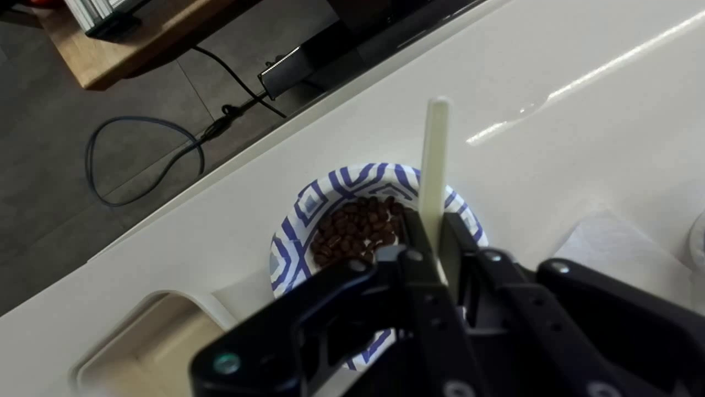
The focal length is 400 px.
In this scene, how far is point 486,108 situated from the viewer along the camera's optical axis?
275 mm

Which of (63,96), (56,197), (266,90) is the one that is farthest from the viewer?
(56,197)

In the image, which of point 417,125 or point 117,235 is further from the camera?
point 117,235

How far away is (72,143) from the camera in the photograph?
4.146 ft

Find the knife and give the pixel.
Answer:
(434,159)

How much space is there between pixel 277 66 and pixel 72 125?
2.330 ft

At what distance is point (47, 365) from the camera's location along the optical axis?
36.7 cm

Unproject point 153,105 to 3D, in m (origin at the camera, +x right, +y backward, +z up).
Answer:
(-0.599, -1.203, 0.284)

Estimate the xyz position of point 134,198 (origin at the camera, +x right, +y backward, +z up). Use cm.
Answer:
(-70.2, -128.5, 0.7)

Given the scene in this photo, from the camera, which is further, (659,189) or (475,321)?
(659,189)

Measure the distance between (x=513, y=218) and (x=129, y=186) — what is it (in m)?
1.290

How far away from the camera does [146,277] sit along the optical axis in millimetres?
334

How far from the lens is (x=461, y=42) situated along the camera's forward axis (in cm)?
27.0

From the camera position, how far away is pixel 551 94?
0.878 ft

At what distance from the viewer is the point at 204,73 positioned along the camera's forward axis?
116.3 centimetres

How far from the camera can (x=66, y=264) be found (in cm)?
136.9

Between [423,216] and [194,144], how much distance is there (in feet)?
3.856

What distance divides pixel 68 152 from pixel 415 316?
1505mm

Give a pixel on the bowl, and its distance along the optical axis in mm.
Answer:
(292, 256), 284 mm
